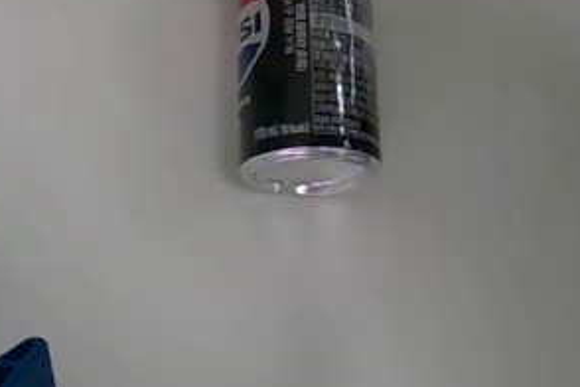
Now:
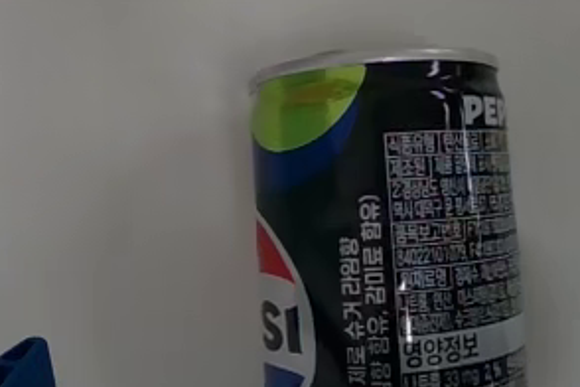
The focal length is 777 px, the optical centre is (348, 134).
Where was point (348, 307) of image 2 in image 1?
[286, 1]
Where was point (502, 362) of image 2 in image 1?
[360, 41]
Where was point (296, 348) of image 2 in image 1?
[259, 29]
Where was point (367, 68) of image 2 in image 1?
out of view
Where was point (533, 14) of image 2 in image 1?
out of view
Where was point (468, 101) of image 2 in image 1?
out of view
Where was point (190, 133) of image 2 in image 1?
out of view
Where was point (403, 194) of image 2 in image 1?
out of view
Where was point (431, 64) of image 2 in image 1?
out of view
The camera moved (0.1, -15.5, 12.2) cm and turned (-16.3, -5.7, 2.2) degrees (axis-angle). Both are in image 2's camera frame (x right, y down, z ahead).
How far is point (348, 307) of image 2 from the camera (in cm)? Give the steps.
Same point in image 1: (286, 1)
Lens distortion: small
With the camera's turn undone = (286, 1) rotated by (16.3, 5.7, -2.2) degrees = (352, -243)
Parallax in y = -243 - 307 = -550 px
Pixels from centre = -243 - 134 = -377 px
Depth = (focal length · move down - pixels from centre · move ahead) / parallax = (777 · (-15.5) - (-377) · 12.2) / (-550) = (-12043.5 - (-4599.4)) / (-550) = -7444.1 / (-550) = 13.5 cm
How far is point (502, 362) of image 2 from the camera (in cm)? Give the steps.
Same point in image 1: (360, 41)
Lens distortion: small
With the camera's turn undone = (360, 41) rotated by (16.3, 5.7, -2.2) degrees = (434, -201)
Parallax in y = -201 - 362 = -563 px
Pixels from centre = -201 - 134 = -335 px
Depth = (focal length · move down - pixels from centre · move ahead) / parallax = (777 · (-15.5) - (-335) · 12.2) / (-563) = (-12043.5 - (-4087)) / (-563) = -7956.5 / (-563) = 14.1 cm
